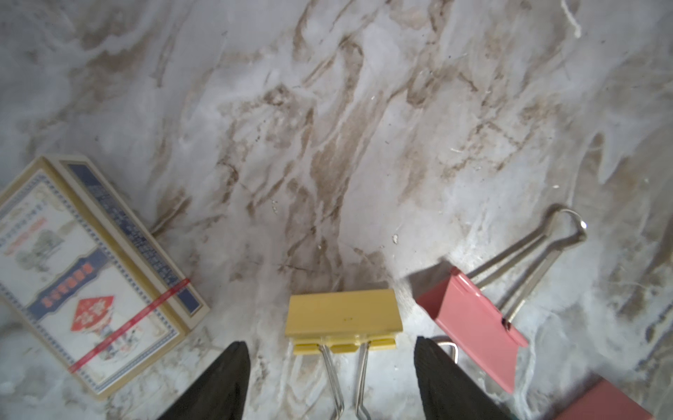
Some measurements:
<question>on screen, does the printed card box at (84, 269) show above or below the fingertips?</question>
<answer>Above</answer>
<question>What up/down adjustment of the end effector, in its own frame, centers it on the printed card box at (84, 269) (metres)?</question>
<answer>0.03 m up</answer>
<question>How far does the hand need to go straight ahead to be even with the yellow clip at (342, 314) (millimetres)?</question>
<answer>13 mm</answer>
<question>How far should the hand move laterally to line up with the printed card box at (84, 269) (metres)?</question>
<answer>0.10 m left</answer>
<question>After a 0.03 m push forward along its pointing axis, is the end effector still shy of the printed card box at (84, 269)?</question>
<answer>No</answer>
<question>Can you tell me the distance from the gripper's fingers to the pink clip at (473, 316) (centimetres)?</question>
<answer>6 cm</answer>
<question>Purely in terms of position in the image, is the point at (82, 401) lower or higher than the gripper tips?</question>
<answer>Lower</answer>
